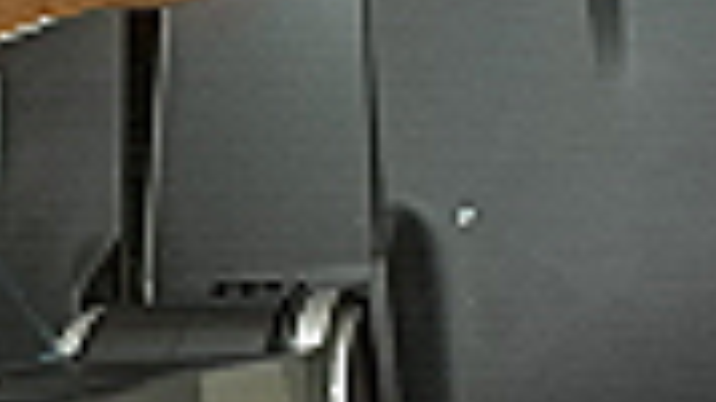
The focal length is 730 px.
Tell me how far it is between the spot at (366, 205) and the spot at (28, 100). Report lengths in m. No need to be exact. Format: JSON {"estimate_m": 0.30}
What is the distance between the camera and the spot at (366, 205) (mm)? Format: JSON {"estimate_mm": 473}
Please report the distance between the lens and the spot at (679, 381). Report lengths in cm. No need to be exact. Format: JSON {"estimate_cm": 39}
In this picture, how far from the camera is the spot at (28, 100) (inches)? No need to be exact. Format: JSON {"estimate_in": 22}
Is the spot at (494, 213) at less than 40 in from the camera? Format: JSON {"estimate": true}
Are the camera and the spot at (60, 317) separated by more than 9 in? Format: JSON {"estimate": true}
